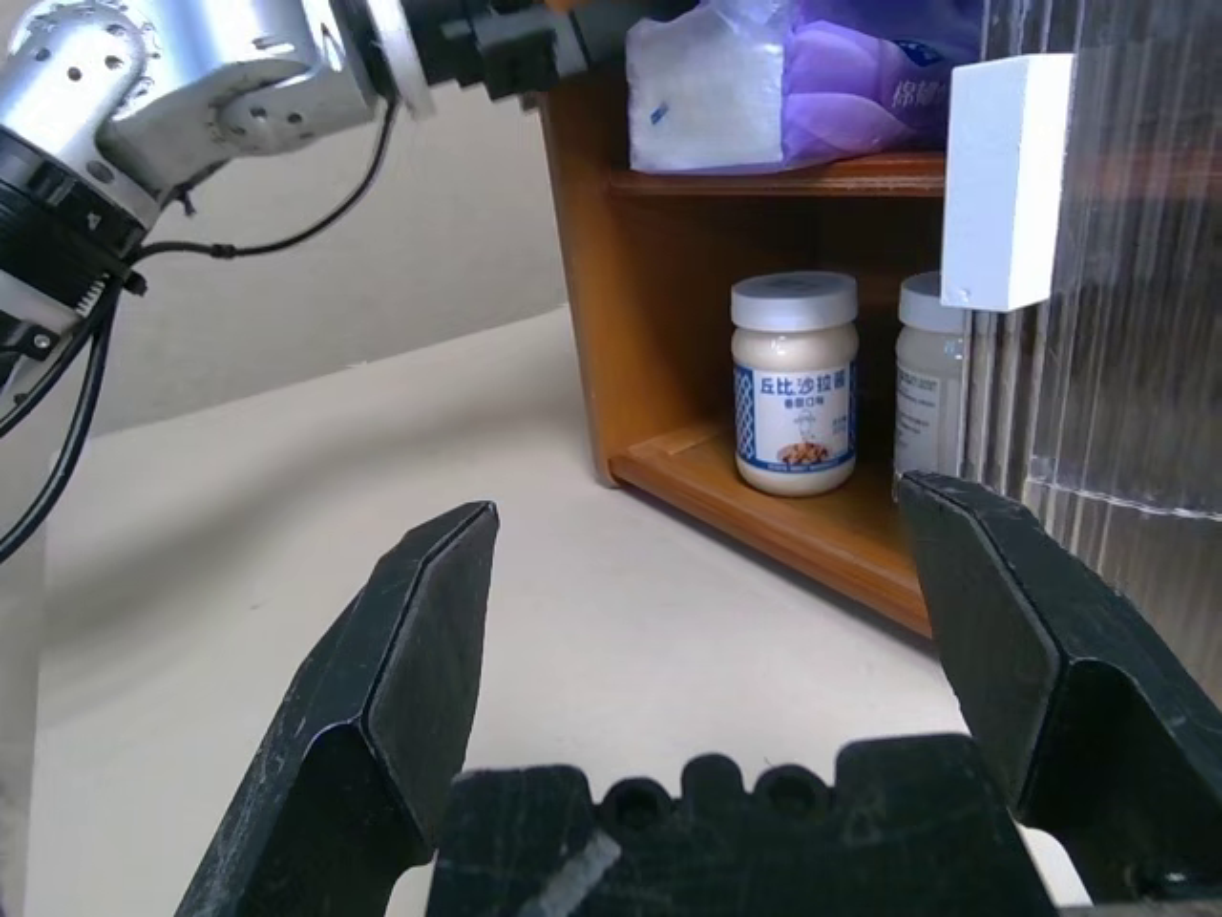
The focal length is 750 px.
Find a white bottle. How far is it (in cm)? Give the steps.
Position in the image: (795, 339)
Opposite edges: (795, 274), (795, 495)
Apparent size = 495 - 274 = 221 px
Actual size ≈ 9.8 cm
Distance from the camera = focal length · actual size / apparent size = 750 · 9.8 / 221 = 33.3 cm
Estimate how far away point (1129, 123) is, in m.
0.176
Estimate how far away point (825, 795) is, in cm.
6.1
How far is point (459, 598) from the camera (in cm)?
9.2
